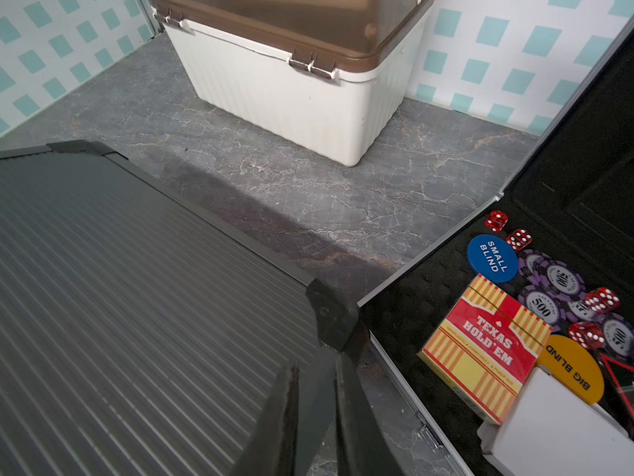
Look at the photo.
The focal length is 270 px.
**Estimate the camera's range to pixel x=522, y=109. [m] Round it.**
0.41 metres.

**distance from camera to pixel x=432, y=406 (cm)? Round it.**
22 centimetres.

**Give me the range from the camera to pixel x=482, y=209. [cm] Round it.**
30 centimetres.

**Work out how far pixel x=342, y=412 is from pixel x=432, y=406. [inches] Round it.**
8 inches.

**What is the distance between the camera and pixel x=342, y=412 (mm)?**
64 millimetres.

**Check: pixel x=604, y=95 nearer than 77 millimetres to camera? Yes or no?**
No.

